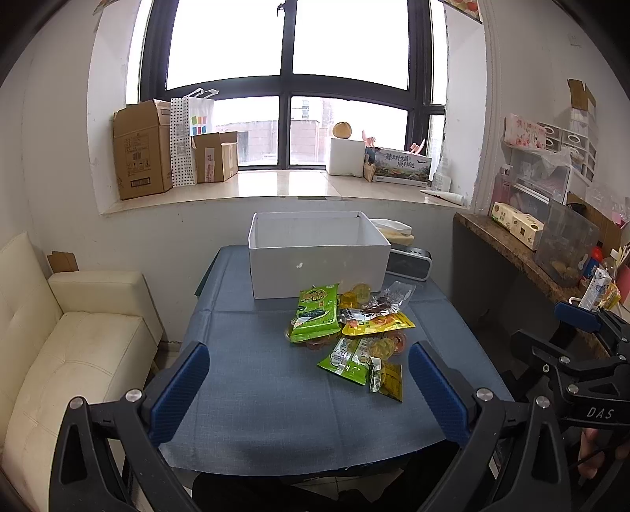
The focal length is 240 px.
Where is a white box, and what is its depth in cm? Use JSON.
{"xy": [298, 251], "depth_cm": 44.9}
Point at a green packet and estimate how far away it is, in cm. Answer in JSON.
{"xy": [315, 317], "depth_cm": 38.5}
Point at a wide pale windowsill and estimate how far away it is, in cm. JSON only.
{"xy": [300, 184], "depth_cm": 85.9}
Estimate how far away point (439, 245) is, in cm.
86.5
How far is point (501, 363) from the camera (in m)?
0.961
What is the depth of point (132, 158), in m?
0.678
